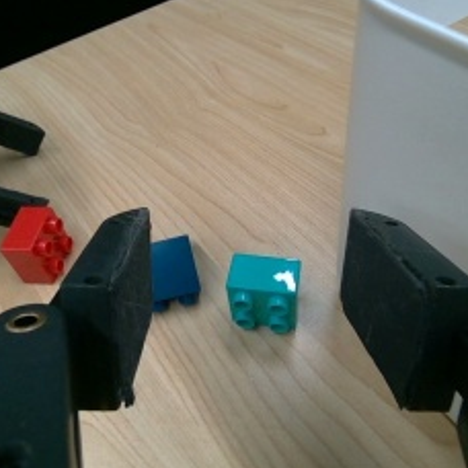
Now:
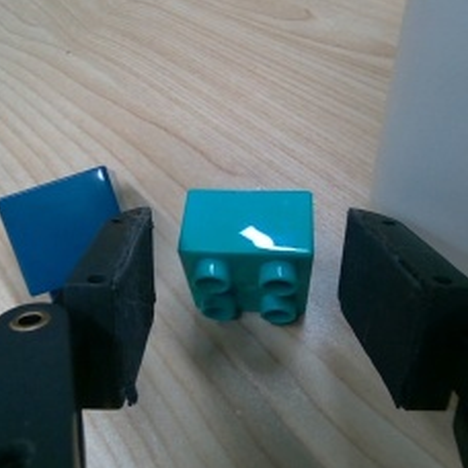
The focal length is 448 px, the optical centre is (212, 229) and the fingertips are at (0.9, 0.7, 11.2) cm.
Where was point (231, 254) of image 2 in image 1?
[254, 290]
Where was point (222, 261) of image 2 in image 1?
[249, 293]
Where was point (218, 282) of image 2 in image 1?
[246, 304]
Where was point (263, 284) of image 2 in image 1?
[270, 308]
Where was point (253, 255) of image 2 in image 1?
[265, 291]
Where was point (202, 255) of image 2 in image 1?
[238, 289]
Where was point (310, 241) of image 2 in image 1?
[296, 286]
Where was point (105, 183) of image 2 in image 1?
[187, 245]
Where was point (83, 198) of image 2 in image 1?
[174, 252]
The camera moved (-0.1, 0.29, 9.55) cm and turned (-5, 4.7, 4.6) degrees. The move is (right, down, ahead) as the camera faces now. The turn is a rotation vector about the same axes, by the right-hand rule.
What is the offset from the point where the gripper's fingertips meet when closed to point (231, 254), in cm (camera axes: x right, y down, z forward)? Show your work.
Same point in image 1: (254, 290)
Lens distortion: small
Corrected for the turn = (254, 290) rotated by (5, -4.7, -4.6) degrees = (220, 248)
Parallax in x = 220 - 231 = -11 px
Pixels from centre = 220 - 212 = 8 px
Depth = (focal length × move right - pixels from centre × move ahead) / parallax = (448 × (-0.1) - 8 × 9.55) / (-11) = (-44.8 - 76.4) / (-11) = -121.2 / (-11) = 11.0 cm
Right of the camera = (x - centre x) × depth / focal length = (231 - 212) × 11.0 / 448 = 0.5 cm
Down from the camera = (y - centre y) × depth / focal length = (254 - 229) × 11.0 / 448 = 0.6 cm
From the fingertips = (right, down, depth) - fingertips = (0.5, 0.6, 11.0) - (0.9, 0.7, 11.2) = (-0.4, -0.1, -0.2) cm
Is that point where the fingertips would close? yes
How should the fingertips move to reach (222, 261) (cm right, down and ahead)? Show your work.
Same point in image 1: (249, 293)
Lens distortion: small
Corrected for the turn = (249, 293) rotated by (5, -4.7, -4.6) degrees = (215, 252)
Parallax in y = 252 - 261 = -9 px, too small to triangulate
Estimated depth ≈ 10.6 cm
Right of the camera = (x - centre x) × depth / focal length = (222 - 212) × 10.6 / 448 = 0.2 cm
Down from the camera = (y - centre y) × depth / focal length = (261 - 229) × 10.6 / 448 = 0.8 cm
From the fingertips = (right, down, depth) - fingertips = (0.2, 0.8, 10.6) - (0.9, 0.7, 11.2) = (-0.7, 0.1, -0.6) cm
Is that point where the fingertips would close? yes
